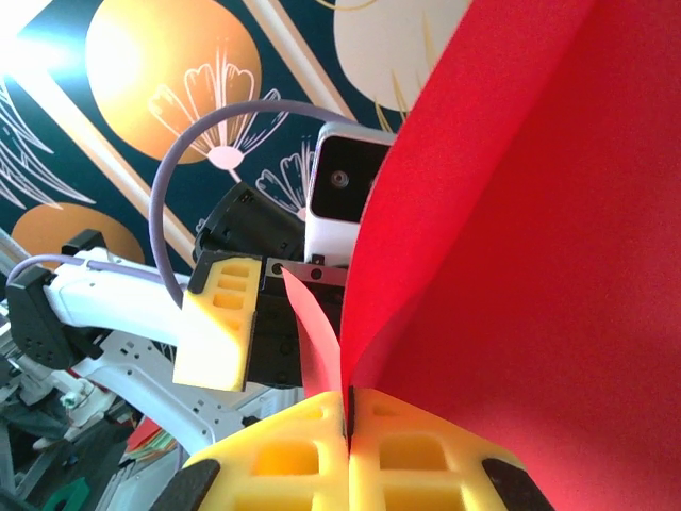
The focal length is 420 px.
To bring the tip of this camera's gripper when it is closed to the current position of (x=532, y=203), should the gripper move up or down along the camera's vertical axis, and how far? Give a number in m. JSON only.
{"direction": "up", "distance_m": 0.053}

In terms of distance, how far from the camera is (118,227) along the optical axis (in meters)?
0.736

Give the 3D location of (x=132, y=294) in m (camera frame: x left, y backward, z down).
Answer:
(0.172, -0.347, 0.028)

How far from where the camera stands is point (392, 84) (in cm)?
67.3

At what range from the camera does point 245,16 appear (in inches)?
23.84

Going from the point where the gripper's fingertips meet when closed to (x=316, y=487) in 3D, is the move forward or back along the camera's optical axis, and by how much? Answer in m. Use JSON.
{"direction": "back", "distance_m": 0.035}

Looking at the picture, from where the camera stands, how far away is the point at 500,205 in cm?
13.6

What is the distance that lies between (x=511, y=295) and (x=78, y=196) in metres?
0.769

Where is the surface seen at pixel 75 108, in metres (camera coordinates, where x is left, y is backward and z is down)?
(0.414, -0.649, -0.237)

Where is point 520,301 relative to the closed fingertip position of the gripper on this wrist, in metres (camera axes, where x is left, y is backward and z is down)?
(-0.058, -0.046, -0.020)

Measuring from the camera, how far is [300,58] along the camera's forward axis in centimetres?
63.8

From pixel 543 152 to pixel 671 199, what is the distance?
0.128 feet

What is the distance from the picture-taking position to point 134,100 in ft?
2.120

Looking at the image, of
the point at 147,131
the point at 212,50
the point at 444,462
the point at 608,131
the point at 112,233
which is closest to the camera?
the point at 444,462

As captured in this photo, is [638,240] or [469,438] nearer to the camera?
[469,438]

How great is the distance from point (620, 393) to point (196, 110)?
67.3 cm

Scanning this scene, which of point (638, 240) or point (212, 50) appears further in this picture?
point (212, 50)

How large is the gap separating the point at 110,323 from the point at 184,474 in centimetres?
34.7

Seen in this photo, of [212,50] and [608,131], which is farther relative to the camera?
[212,50]

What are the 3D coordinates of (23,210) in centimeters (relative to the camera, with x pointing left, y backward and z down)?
(54.4, -71.5, -8.6)

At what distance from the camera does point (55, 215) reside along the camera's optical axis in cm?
72.3

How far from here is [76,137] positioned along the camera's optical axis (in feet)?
2.191

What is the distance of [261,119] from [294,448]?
655mm

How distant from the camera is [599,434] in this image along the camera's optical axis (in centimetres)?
13.0

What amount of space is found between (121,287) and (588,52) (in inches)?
13.87

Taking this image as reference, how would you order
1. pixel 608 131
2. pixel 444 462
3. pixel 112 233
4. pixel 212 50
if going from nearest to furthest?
pixel 444 462, pixel 608 131, pixel 212 50, pixel 112 233

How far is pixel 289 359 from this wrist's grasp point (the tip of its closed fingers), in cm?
12.0
